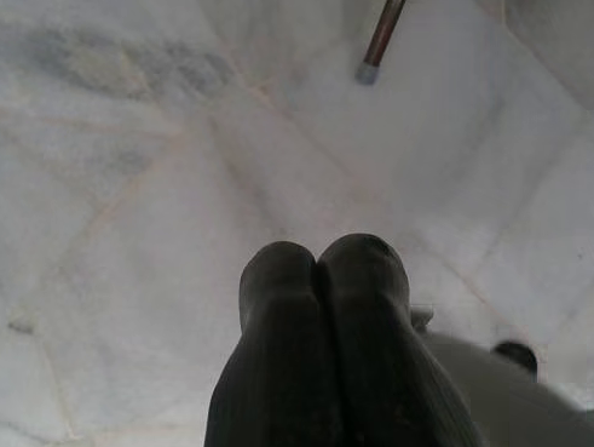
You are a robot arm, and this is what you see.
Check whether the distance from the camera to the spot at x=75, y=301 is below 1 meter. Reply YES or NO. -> YES
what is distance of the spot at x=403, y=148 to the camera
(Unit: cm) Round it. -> 64 centimeters
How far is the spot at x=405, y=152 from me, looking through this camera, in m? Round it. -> 0.64 meters
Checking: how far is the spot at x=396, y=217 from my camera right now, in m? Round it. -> 0.64 meters
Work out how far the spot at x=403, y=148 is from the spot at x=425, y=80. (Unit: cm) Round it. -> 9 centimeters
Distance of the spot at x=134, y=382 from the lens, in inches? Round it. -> 24 inches
